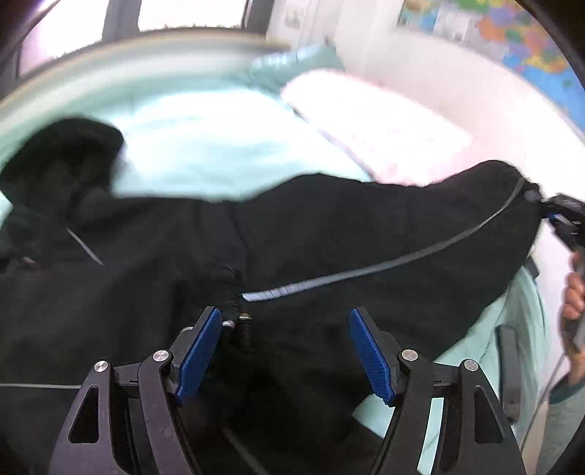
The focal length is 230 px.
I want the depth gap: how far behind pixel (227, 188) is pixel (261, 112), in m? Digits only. 0.218
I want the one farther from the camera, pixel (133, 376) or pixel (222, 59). pixel (222, 59)
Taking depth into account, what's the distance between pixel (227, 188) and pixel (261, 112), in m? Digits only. 0.348
